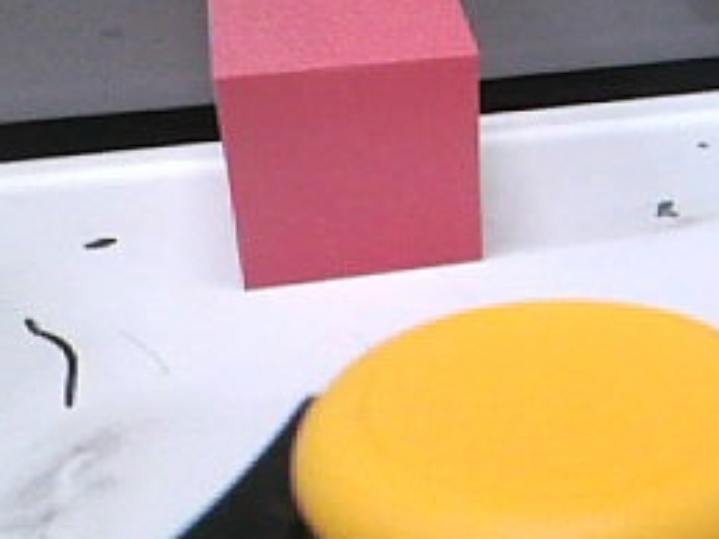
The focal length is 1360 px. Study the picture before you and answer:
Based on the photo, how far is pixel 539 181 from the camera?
369 millimetres

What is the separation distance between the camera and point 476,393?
0.335 feet

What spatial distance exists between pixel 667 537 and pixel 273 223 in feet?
0.802

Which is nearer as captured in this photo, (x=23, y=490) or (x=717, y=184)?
(x=23, y=490)

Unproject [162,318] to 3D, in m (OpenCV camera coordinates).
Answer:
(-0.045, 0.011, 0.333)

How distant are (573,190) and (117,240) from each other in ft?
0.389

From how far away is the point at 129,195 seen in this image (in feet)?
1.234

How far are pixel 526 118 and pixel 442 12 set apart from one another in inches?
3.18

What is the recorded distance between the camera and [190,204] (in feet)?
1.217

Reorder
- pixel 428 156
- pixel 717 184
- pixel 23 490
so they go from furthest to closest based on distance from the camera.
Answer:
pixel 717 184
pixel 428 156
pixel 23 490

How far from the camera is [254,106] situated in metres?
0.308

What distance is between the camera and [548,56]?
399mm

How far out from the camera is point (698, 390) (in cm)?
10.1

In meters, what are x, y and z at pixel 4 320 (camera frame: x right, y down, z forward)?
(-0.081, 0.011, 0.336)

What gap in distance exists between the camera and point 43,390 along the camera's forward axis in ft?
1.034

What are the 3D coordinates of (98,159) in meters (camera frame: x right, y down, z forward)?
(-0.071, -0.031, 0.391)

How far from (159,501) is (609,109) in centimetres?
18.5

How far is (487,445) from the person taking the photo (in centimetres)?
9.6

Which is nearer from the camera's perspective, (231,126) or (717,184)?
(231,126)

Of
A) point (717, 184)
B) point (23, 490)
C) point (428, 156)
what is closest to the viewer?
point (23, 490)

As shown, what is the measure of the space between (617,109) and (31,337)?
0.176 meters

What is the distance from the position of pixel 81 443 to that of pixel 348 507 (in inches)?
8.50
